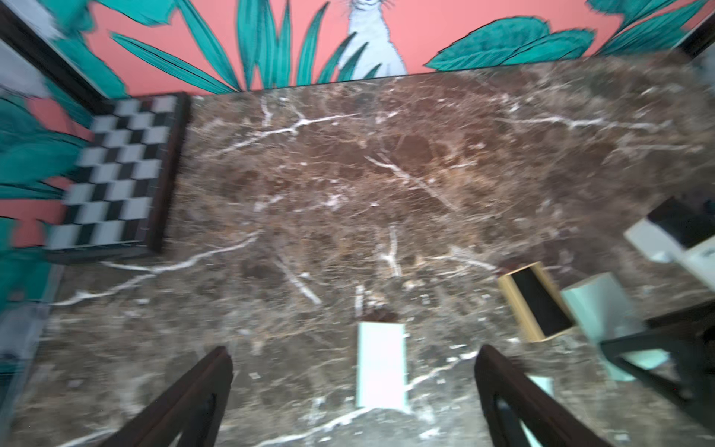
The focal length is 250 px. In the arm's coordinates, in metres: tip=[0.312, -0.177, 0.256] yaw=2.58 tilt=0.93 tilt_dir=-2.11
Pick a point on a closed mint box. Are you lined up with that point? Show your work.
Closed mint box: pixel (380, 363)
Going straight down, the gripper lands at: (357, 353)
Gap right in the image: about 0.026 m
Gap up in the image: about -0.010 m
Image right, in the arm's axes = (cos(yaw), sin(yaw)) = (cos(2.58), sin(2.58)) = (-0.846, 0.533)
Image up, in the arm's axes = (-sin(yaw), cos(yaw)) = (-0.533, -0.846)
Move = gap right * image right + gap up * image up = 0.026 * (-0.846, 0.533) + (-0.010) * (-0.533, -0.846) = (-0.017, 0.022) m
Target = tip + move = (0.312, -0.177) + (-0.017, 0.022) = (0.295, -0.155) m
Distance to move = sqrt((-0.017)^2 + 0.022^2) = 0.028 m
Lined up (within 0.02 m)? 0.028 >= 0.02, so no
